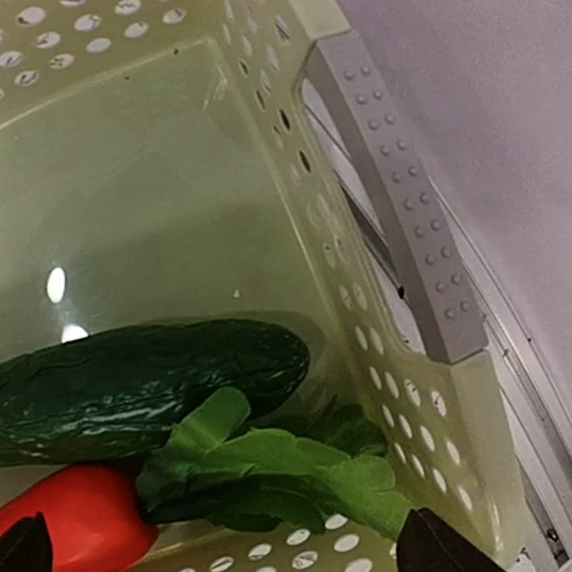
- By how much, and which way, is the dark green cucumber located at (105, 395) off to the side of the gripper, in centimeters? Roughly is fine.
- 3 cm to the left.
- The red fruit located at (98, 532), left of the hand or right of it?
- Left.
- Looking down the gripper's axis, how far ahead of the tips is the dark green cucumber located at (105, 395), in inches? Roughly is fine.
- 2 in.
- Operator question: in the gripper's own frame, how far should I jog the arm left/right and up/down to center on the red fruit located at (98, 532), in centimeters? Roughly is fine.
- 4 cm to the left, then 4 cm down.
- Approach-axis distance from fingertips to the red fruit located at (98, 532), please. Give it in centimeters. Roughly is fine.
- 3 cm.
